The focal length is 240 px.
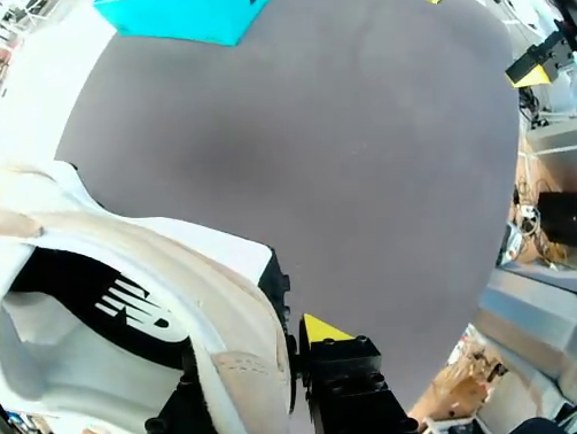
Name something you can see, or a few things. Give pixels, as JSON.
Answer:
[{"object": "shoe", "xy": [135, 287]}]

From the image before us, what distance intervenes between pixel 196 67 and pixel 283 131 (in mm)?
201

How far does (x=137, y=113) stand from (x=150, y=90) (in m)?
0.048

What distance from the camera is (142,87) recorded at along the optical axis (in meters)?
0.341

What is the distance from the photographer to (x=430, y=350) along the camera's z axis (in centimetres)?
37.6

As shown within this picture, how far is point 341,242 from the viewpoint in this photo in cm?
36.1

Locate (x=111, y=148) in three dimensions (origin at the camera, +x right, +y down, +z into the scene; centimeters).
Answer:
(-31.9, -12.7, 34.3)

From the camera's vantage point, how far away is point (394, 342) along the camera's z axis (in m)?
0.372

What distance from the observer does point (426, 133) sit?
35.9 cm

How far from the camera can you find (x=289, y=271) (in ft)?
1.183

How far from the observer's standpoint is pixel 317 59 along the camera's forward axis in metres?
0.350

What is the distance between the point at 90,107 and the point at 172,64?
8.08 inches

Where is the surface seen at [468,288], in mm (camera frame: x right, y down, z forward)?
(362, 140, 373)

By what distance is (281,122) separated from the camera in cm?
35.2

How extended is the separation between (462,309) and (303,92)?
1.665 ft
